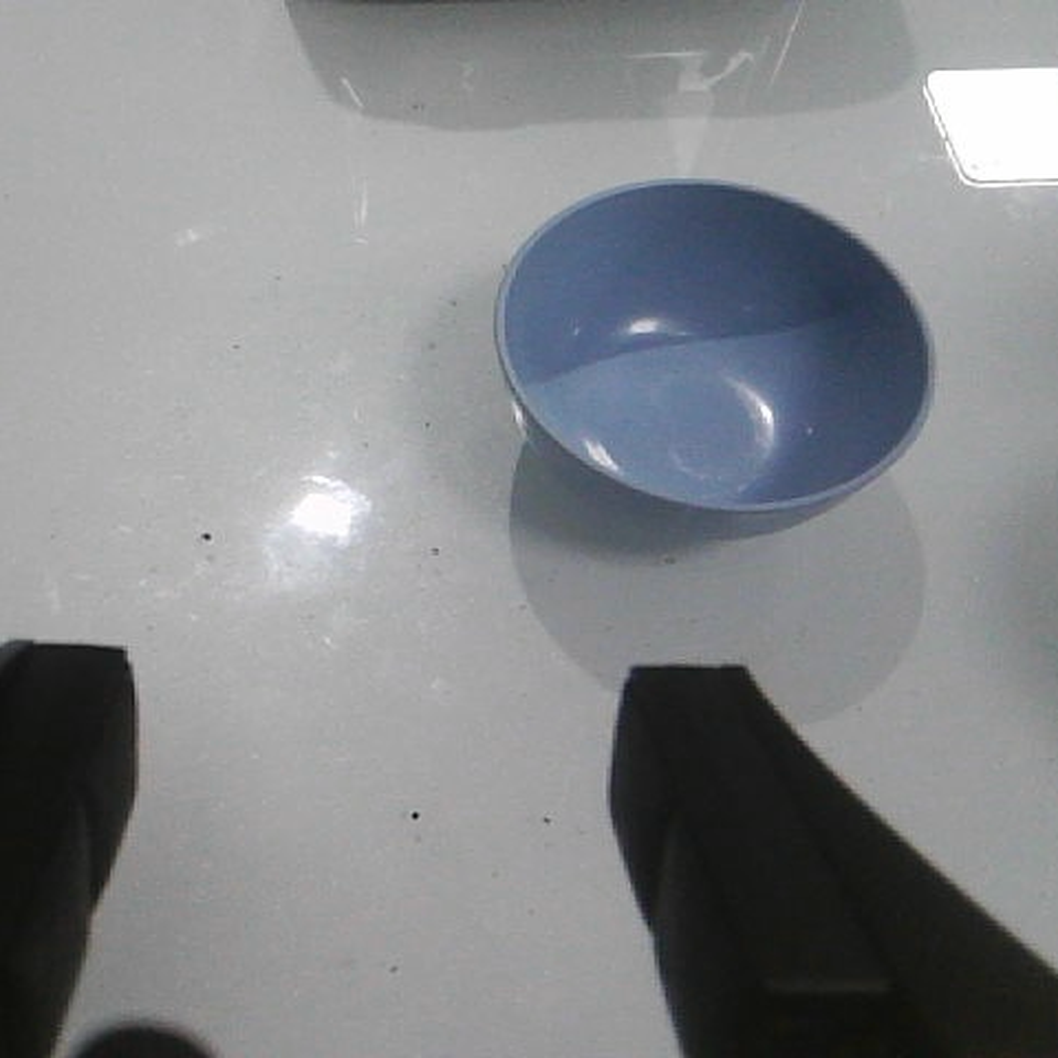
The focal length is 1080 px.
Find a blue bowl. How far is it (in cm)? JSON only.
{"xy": [710, 351], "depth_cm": 39.7}
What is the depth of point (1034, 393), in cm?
39.2
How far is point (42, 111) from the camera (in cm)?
47.6
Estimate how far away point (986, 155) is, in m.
0.454
